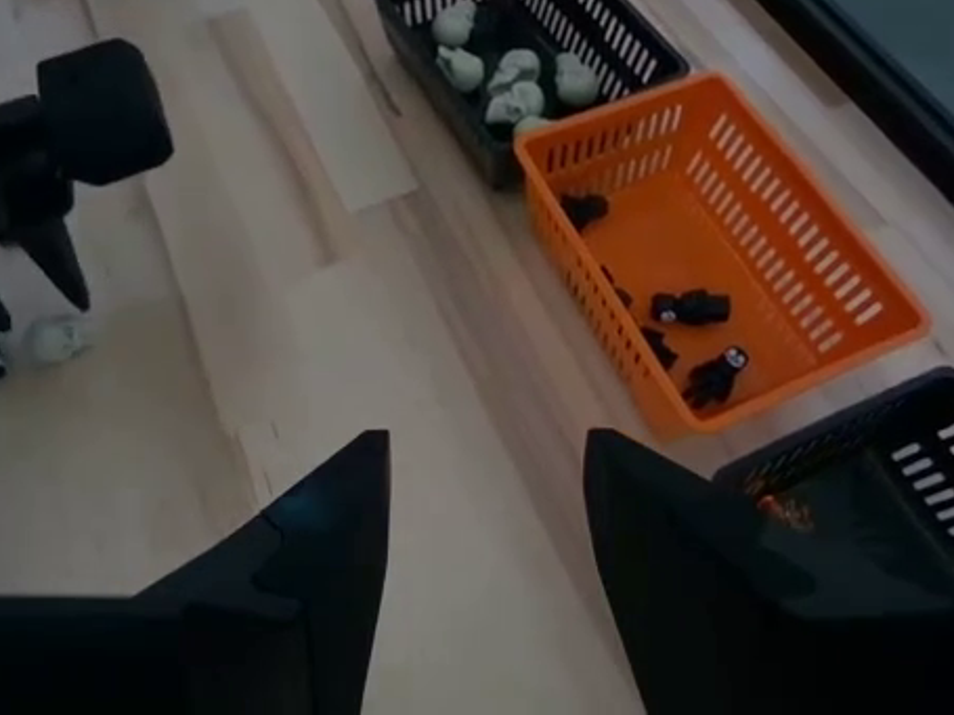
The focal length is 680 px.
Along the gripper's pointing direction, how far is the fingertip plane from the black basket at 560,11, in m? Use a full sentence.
The approach-axis offset between the TCP and the black basket at 560,11 is 0.339 meters.
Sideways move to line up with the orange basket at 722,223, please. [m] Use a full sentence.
The side-to-side move that centers the gripper on the orange basket at 722,223 is 0.144 meters to the right.
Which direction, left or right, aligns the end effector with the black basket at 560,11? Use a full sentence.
To center on the black basket at 560,11, the arm must translate right.
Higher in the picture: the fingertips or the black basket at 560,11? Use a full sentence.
The black basket at 560,11 is higher in the picture.
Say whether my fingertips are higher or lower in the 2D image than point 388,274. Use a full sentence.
The fingertips are lower in the 2D image.
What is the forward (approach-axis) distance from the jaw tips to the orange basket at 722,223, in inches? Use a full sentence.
Depth-wise, along the approach, the orange basket at 722,223 lies in front of the fingers by 9.8 inches.
